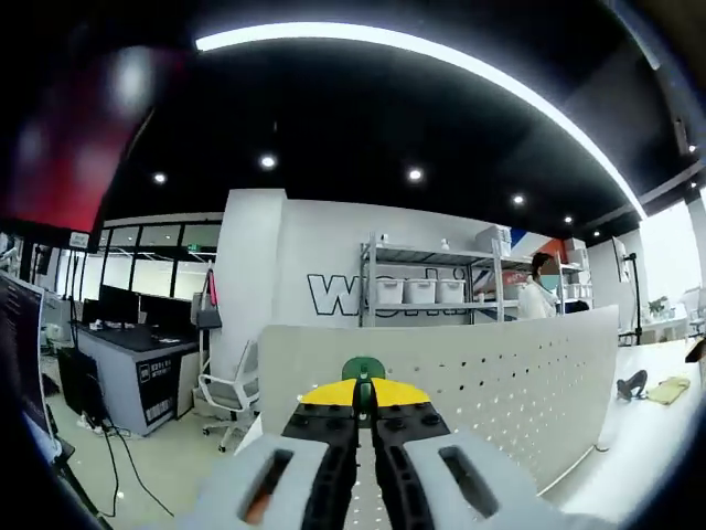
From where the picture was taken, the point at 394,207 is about 304 cm away.
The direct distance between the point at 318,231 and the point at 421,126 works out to 174 cm.
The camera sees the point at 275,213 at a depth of 244 cm.
